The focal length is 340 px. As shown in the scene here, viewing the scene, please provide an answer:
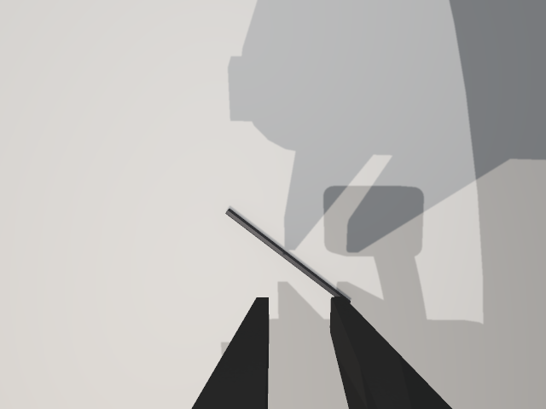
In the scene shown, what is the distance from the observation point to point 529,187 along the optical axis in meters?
0.157

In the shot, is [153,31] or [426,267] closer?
[153,31]

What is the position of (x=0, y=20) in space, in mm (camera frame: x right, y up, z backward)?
(-123, 83, -152)

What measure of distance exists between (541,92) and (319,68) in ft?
0.318

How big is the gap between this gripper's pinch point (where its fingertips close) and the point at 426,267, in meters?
0.076

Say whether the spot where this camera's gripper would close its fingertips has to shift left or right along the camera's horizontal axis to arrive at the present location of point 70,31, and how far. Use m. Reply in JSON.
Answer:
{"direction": "left", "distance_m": 0.102}

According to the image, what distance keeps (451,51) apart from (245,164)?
0.103 m

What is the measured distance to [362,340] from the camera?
10.1 cm

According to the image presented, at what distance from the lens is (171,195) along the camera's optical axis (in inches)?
6.62

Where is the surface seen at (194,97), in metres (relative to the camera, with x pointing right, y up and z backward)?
(-0.036, 0.050, -0.155)

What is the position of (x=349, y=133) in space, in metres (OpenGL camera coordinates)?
(0.035, 0.033, -0.155)

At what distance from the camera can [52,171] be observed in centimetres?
16.9

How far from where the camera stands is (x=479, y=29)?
141 mm

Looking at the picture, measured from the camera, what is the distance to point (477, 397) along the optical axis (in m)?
0.187

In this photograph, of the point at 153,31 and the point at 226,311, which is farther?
the point at 226,311

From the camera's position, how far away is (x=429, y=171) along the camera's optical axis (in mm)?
158

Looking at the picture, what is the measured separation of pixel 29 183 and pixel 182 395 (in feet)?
0.477

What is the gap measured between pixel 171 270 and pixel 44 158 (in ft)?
0.276

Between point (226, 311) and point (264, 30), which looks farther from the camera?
point (226, 311)

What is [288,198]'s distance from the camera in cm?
16.5

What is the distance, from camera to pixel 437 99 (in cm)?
14.9

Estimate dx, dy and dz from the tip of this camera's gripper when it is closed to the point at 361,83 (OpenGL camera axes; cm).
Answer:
(2.9, 9.8, -1.4)

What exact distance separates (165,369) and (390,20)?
0.213 m

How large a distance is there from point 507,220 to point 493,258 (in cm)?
2.0
